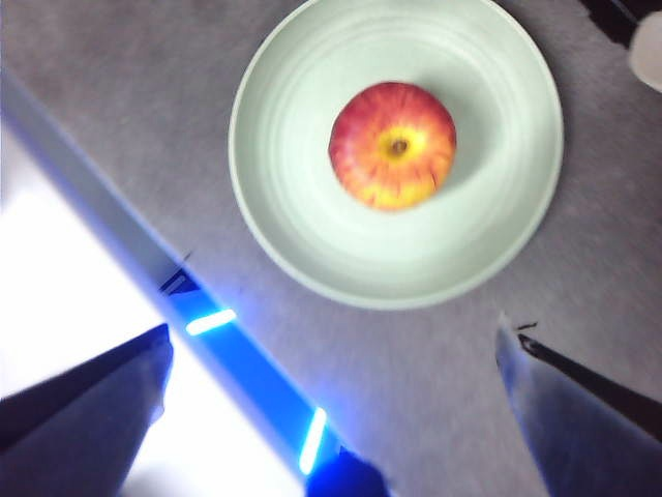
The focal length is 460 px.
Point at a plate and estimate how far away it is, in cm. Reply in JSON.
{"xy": [310, 237], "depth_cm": 31.3}
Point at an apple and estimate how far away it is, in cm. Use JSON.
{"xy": [392, 145], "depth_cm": 24.1}
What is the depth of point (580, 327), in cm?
29.6
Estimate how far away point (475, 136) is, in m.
0.293
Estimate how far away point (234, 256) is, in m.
0.332
